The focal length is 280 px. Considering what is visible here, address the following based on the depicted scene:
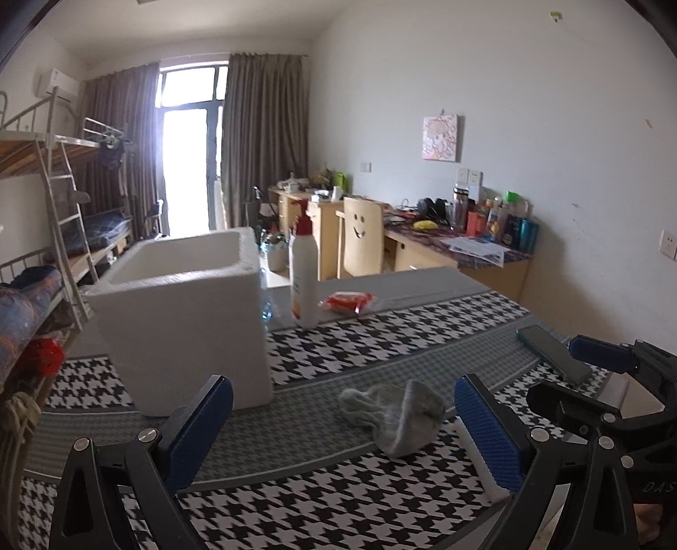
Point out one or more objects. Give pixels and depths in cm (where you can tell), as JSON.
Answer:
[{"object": "crumpled pale-grey knitted sock", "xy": [397, 415]}, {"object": "white foam box", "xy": [180, 317], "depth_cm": 20.6}]

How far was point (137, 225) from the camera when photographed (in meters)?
2.835

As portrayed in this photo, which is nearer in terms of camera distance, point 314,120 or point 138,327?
point 138,327

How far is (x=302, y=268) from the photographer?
39.5 centimetres

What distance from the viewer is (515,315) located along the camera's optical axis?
493 mm

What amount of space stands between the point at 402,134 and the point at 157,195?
3.078 meters

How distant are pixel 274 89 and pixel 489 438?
4.103 metres

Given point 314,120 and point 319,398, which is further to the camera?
point 314,120

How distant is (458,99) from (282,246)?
6.519 feet

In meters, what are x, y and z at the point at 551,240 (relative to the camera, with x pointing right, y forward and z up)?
(0.943, 0.947, 0.178)

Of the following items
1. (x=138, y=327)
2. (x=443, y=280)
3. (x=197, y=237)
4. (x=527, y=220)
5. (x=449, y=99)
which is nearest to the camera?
(x=138, y=327)

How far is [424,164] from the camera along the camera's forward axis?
1642 mm

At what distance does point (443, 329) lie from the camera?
17.30 inches

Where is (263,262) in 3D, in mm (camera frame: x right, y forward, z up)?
(-797, 2865, 144)

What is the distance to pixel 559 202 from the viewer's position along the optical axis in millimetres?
880

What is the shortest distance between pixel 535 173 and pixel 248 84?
356.0 centimetres

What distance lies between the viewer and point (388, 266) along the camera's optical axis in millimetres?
1264

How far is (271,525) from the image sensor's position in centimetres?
14.7
